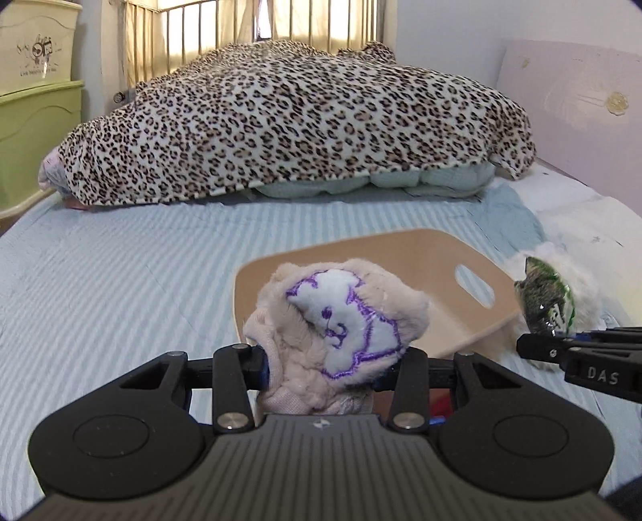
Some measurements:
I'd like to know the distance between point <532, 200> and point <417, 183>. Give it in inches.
13.4 in or so.
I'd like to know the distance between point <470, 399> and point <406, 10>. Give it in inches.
59.5 in or so.
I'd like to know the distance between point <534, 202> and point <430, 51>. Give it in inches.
36.0 in or so.
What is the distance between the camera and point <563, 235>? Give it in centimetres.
About 53.6 cm from the camera.
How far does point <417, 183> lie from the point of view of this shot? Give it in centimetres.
The depth is 80.2 cm.
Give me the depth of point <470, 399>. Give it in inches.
Looks like 2.6 in.
